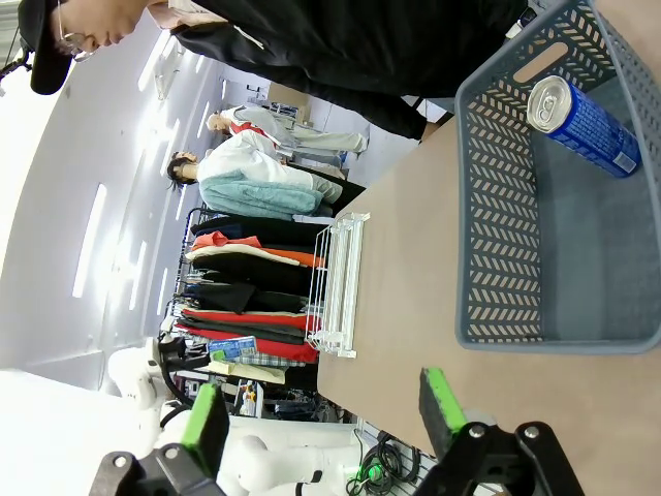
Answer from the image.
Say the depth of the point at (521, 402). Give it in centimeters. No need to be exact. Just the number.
47
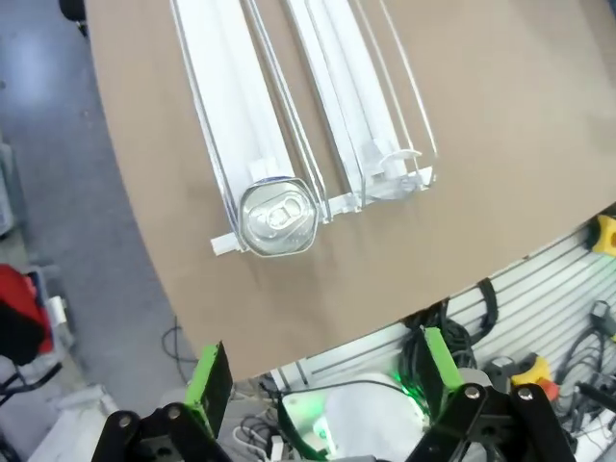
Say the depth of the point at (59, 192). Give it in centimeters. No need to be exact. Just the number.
113
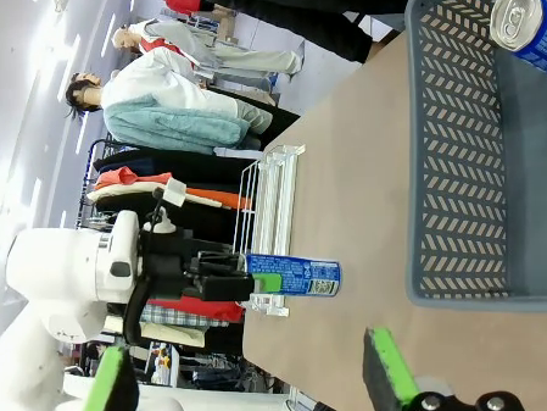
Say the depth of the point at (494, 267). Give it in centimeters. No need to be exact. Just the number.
44
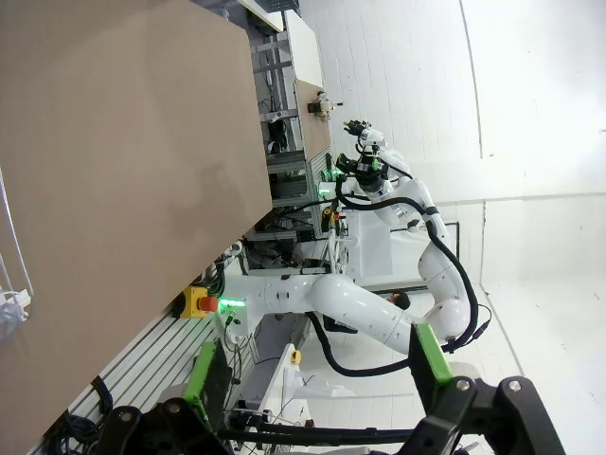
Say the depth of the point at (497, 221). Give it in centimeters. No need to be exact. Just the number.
420
